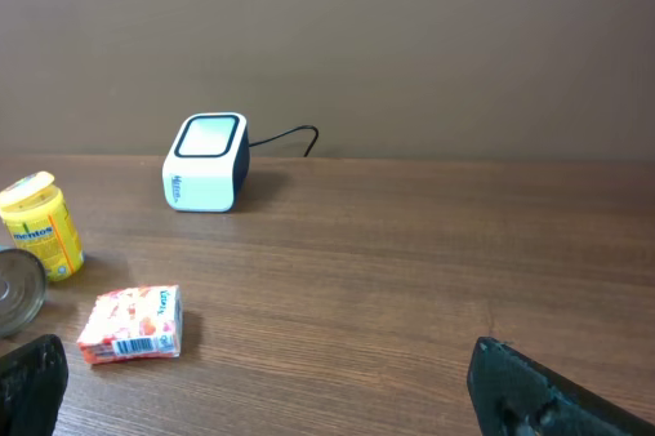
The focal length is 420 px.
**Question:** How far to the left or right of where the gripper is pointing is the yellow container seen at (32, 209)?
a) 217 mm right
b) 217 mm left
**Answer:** b)

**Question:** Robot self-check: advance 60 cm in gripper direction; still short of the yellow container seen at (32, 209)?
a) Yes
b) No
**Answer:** b)

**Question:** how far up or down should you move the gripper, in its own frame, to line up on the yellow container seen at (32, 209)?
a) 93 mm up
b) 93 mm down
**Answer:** b)

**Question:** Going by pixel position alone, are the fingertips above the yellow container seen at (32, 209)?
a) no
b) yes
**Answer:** a)

